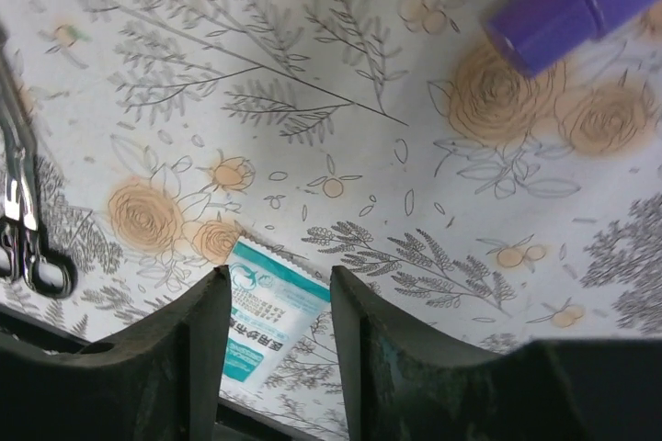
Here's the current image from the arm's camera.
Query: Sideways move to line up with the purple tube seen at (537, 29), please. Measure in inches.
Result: 3.1 inches right
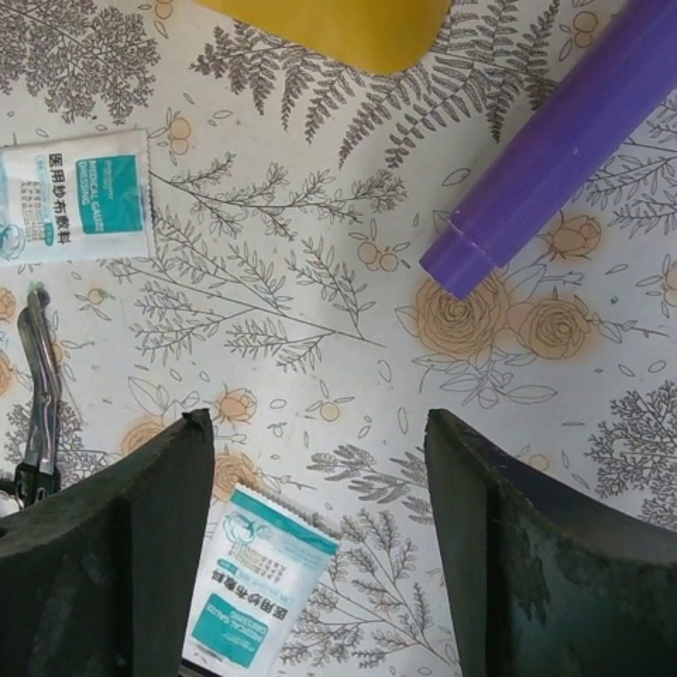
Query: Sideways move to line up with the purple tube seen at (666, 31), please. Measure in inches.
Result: 4.7 inches right
